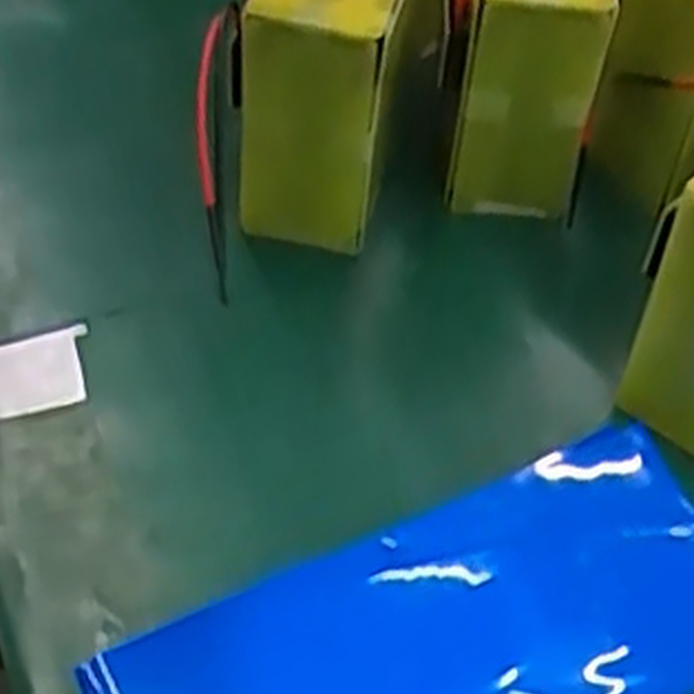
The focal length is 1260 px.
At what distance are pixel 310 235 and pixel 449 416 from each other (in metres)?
0.132

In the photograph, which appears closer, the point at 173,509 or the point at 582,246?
the point at 173,509

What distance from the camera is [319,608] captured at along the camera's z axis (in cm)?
52.8

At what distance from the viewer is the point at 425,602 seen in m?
0.517

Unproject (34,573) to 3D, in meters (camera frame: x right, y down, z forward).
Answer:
(-0.139, 0.100, 0.554)

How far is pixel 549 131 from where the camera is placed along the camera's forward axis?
709 millimetres

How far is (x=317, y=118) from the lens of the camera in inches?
25.76

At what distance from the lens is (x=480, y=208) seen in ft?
2.420

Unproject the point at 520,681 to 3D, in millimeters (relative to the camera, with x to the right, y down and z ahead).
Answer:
(71, 137, 512)

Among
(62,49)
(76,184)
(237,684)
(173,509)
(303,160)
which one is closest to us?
(237,684)

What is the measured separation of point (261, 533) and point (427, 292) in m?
0.187

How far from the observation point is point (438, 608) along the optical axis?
51.7 cm

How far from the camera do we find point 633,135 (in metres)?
0.734

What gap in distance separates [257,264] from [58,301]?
119 mm

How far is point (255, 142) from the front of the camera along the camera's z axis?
0.666 meters

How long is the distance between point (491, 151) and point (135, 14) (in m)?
0.318

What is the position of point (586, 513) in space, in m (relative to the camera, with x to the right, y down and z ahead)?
(0.104, 0.072, 0.543)

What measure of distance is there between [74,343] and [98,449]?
0.072 meters

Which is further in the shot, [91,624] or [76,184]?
[76,184]

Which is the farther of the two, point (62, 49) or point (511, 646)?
point (62, 49)

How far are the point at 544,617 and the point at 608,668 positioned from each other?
33mm

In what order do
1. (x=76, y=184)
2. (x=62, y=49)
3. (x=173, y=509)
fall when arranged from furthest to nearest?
(x=62, y=49), (x=76, y=184), (x=173, y=509)

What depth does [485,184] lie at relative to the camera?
28.75 inches
